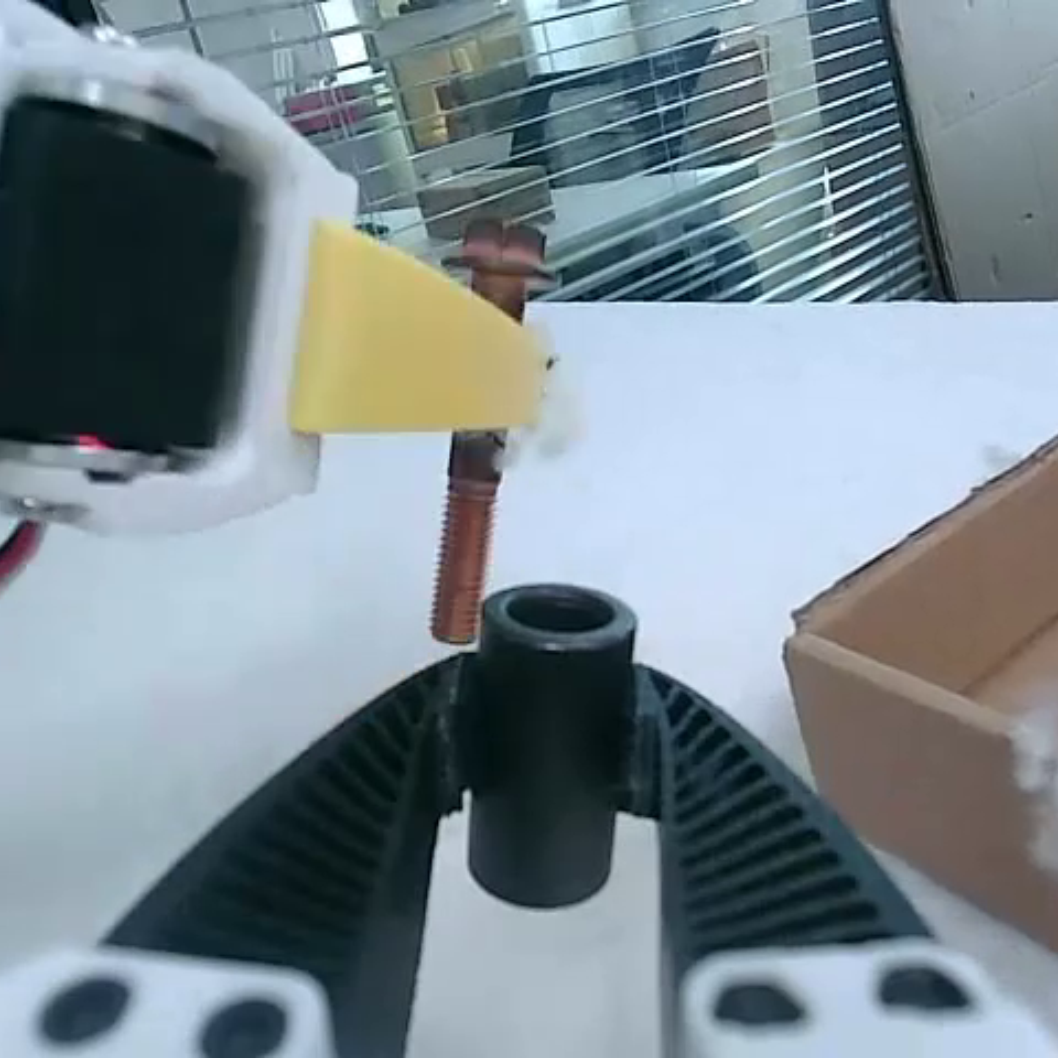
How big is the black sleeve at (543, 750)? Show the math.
True size: about 3.9 cm
Edges: (534, 906), (554, 585)
Size in pixels = sqrt((554 - 534)^2 + (906 - 585)^2) = 322 px
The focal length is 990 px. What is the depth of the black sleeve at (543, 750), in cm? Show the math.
Depth = focal length * true size / size in pixels = 990 * 3.9 / 322 = 12.0 cm
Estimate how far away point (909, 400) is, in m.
0.356
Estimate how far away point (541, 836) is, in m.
0.118
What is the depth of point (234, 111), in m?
0.091
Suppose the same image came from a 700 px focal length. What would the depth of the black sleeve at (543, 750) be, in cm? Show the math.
Depth = focal length * true size / size in pixels = 700 * 3.9 / 322 = 8.5 cm
